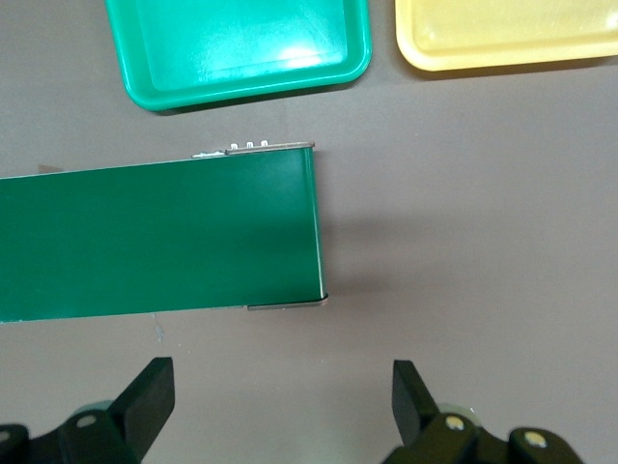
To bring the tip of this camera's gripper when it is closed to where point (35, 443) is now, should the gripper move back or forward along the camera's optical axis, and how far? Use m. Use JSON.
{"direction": "back", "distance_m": 0.060}

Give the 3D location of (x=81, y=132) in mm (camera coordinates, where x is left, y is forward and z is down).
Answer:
(258, 416, -113)

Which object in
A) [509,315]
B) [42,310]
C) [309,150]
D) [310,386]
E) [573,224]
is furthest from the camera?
[310,386]

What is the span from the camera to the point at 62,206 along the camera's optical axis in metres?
0.361

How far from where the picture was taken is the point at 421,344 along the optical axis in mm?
457

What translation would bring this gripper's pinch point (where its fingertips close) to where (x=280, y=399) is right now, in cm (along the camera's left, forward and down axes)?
(2.9, 31.9, 15.6)

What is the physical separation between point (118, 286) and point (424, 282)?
334 millimetres

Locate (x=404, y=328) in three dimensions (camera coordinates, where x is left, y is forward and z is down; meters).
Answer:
(-0.113, 0.453, 0.115)

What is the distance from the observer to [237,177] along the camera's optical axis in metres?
0.350

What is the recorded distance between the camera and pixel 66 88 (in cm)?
40.6

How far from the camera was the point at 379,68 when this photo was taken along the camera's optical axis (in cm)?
38.8

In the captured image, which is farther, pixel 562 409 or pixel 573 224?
pixel 562 409

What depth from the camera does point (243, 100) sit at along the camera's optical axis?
0.401 m

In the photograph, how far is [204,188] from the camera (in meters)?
0.353

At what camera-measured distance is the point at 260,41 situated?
1.267 feet

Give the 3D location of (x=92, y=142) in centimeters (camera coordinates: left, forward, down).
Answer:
(24.7, 41.8, -10.3)

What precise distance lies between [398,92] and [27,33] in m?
0.398

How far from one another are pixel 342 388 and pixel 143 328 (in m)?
0.263

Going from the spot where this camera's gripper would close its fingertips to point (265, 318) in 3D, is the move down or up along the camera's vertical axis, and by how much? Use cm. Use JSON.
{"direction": "down", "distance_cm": 4.4}

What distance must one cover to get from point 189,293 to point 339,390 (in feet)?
0.769

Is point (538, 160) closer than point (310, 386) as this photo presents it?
Yes

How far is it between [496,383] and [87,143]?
1.863 feet

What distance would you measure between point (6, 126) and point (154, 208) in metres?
0.224

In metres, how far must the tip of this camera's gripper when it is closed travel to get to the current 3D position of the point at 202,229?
0.228

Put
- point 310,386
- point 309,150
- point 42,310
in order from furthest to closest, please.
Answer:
point 310,386 > point 42,310 > point 309,150

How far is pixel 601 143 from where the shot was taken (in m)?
0.395
